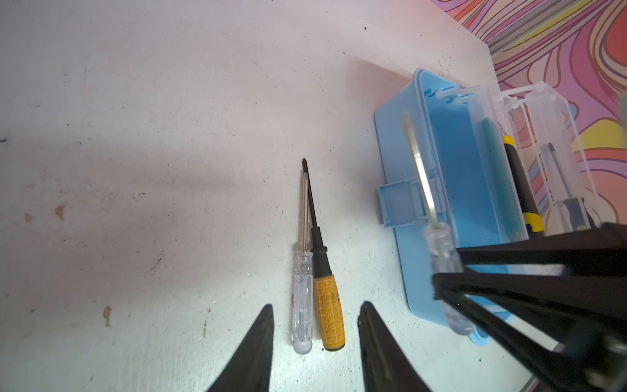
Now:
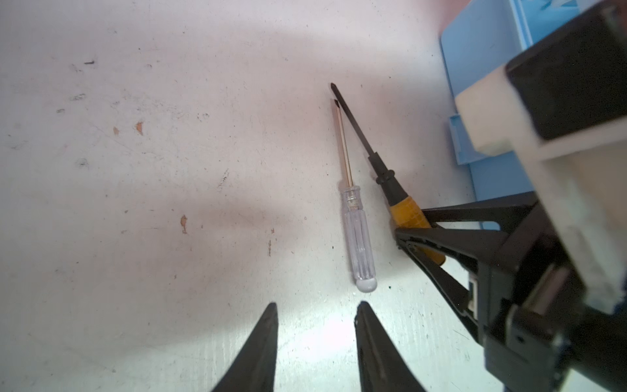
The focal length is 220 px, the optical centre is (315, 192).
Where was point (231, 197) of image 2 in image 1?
[166, 279]
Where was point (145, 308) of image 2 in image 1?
out of view
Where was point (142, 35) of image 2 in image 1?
[72, 109]
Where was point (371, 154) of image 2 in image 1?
[314, 225]
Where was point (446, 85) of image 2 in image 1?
[378, 157]
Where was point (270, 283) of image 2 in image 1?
[203, 366]
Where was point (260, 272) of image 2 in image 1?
[192, 356]
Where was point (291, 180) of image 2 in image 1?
[231, 255]
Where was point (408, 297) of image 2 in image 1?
[339, 356]
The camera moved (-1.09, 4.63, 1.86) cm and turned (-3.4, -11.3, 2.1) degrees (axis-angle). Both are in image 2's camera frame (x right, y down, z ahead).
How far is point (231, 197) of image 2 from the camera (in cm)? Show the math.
In image 1: (166, 279)
Lens distortion: small
With the camera's turn undone = (166, 279) rotated by (3.4, 11.3, -2.1) degrees = (227, 260)
Disparity in y = 260 - 197 = 63 px
Pixels from centre = 260 - 192 = 68 px
Depth = (focal length × move down - pixels from centre × move ahead) / disparity = (220 × 4.63 - 68 × 1.86) / 63 = (1018.6 - 126.48) / 63 = 892.12 / 63 = 14.2 cm
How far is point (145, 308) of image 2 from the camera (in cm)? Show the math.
In image 1: out of view, so can't triangulate
Depth by eye ≈ 12.7 cm
